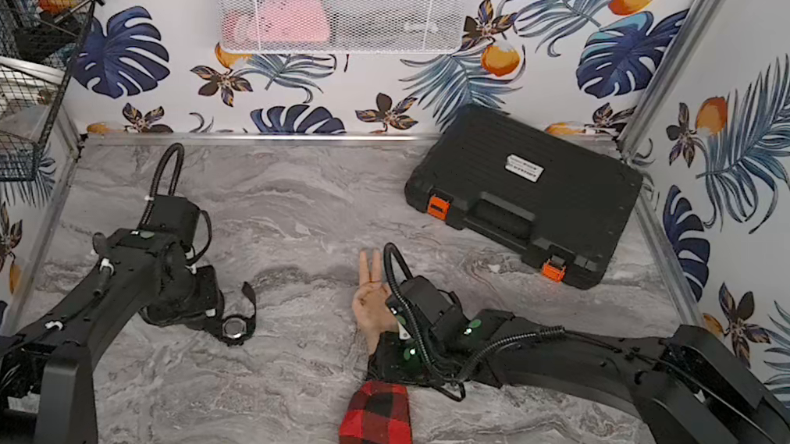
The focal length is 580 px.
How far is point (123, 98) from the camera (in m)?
1.22
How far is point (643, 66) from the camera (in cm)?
114.8
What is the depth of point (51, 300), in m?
1.01
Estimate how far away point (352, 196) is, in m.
1.15
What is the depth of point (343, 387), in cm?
90.4
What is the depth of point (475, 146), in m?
1.14
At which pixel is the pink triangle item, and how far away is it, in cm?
(294, 4), 93.8 cm
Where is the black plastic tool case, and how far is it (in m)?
(553, 198), 1.088 m
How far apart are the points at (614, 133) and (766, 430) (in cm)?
91.7
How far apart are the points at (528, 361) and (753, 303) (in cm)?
56.9
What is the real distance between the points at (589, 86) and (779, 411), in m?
0.83
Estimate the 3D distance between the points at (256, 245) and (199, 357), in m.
0.23
